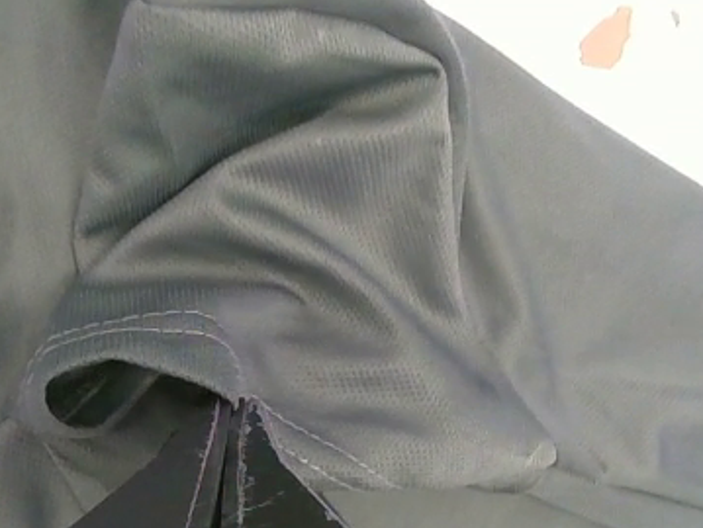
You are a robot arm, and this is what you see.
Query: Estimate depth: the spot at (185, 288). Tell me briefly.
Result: The distance between the lens and the spot at (185, 288) is 167 mm.
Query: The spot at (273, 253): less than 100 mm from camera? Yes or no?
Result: No.
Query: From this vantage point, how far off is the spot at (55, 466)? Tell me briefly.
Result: The spot at (55, 466) has a depth from the camera of 171 mm.
